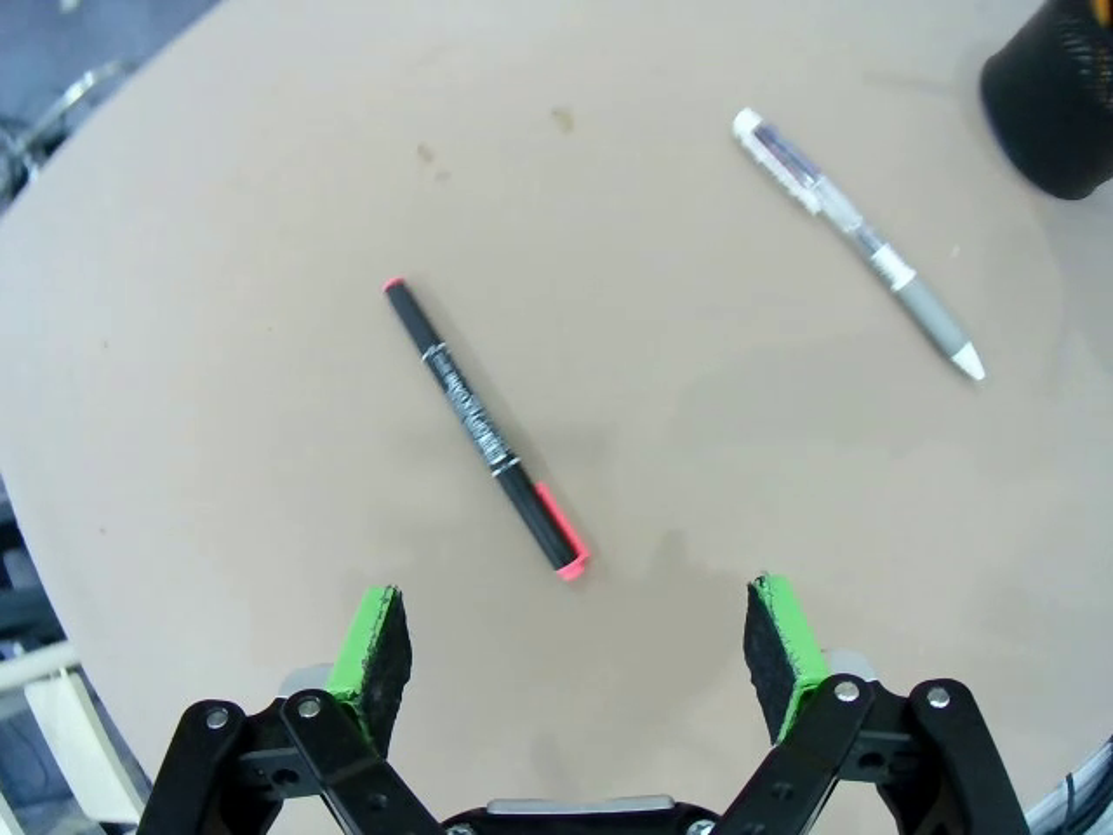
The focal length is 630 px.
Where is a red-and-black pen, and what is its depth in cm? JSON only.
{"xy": [484, 428], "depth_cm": 23.1}
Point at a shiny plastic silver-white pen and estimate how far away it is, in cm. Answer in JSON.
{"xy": [854, 239], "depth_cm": 21.8}
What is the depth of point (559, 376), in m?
0.236
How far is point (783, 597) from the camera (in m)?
0.126
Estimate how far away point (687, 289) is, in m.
0.230
